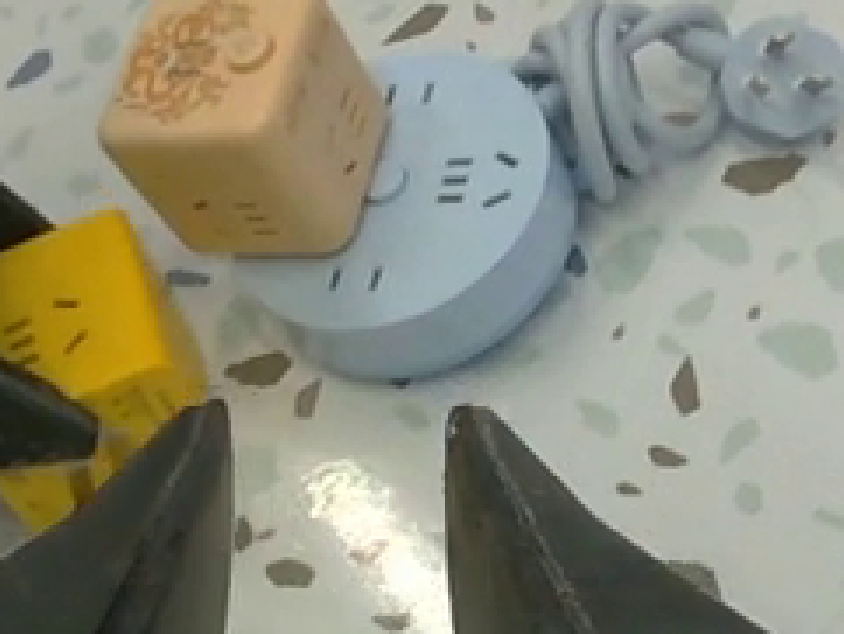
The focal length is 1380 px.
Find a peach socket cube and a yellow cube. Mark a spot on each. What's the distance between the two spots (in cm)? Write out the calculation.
Peach socket cube: pixel (243, 120), depth: about 35.0 cm
Yellow cube: pixel (75, 302), depth: about 36.5 cm
Offset across the image: about 6.5 cm
Depth offset = 36.5 - 35.0 = 1.5 cm
Straight-line distance = sqrt(offset across the image^2 + depth offset^2) = sqrt(6.5^2 + 1.5^2) = 6.7 cm
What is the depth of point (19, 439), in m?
0.339
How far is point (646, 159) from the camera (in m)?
0.430
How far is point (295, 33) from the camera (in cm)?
36.2
